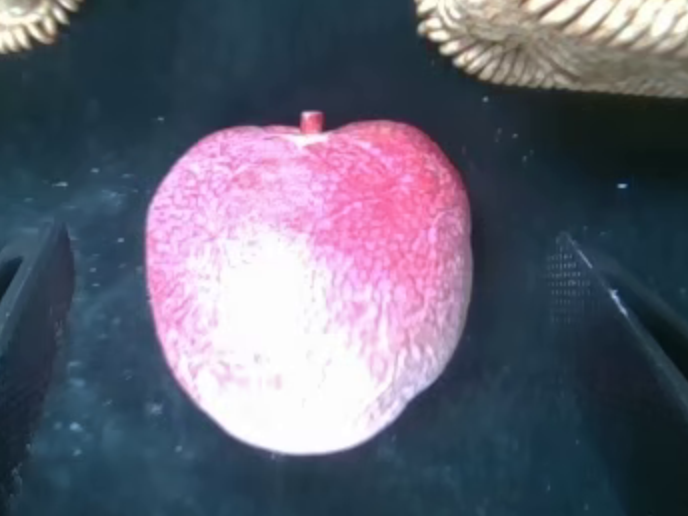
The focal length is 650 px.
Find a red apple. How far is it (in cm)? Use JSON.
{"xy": [309, 221], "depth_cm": 10.7}
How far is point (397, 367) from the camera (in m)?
0.116
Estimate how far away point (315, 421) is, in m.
0.118
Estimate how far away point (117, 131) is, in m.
0.168
